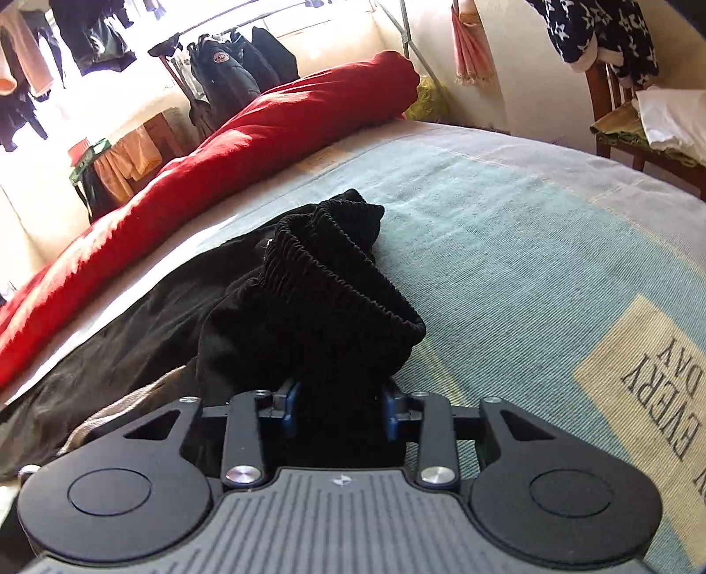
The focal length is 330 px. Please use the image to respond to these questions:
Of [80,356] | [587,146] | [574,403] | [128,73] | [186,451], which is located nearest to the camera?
[186,451]

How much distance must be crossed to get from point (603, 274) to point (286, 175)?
1.649 ft

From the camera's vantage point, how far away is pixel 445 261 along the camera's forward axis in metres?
0.215

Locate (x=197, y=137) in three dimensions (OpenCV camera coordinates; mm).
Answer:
(-826, -941, 1563)

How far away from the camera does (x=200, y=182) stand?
522 mm

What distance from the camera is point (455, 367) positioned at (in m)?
0.152

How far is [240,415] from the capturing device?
0.080 meters

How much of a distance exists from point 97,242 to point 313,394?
0.636m

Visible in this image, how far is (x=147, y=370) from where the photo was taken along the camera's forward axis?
216 millimetres

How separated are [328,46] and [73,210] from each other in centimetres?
214.4

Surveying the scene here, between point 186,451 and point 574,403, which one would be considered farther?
point 574,403

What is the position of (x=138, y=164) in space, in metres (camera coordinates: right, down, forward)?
(-1.033, -0.695, 1.313)

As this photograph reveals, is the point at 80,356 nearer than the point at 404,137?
Yes

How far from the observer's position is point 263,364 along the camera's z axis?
13.2 cm

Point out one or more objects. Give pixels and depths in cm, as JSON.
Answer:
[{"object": "bed", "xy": [507, 247], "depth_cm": 19.9}, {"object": "red blanket", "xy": [247, 145], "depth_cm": 52.7}]

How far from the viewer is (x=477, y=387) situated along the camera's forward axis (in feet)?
0.455

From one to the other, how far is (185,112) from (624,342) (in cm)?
206.1

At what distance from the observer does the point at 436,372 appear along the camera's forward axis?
0.507 ft
